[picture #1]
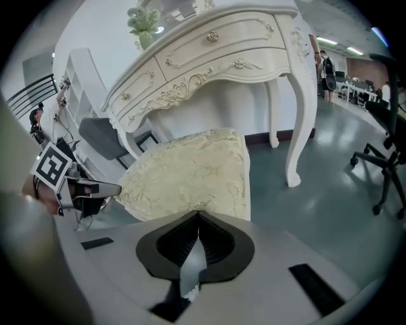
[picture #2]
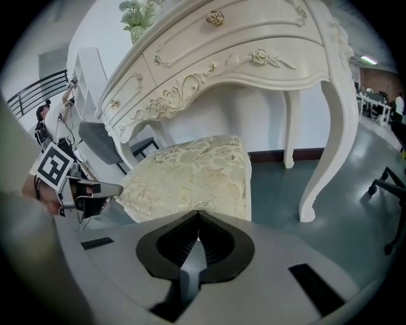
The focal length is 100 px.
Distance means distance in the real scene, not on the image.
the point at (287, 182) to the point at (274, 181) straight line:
89mm.
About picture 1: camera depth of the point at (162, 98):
314mm.
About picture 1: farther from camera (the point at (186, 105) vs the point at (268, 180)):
The point at (186, 105).
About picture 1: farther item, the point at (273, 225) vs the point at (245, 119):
The point at (245, 119).
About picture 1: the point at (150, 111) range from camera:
371mm.
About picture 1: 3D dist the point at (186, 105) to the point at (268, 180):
814mm.
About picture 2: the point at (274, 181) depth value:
540mm.
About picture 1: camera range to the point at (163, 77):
264mm.
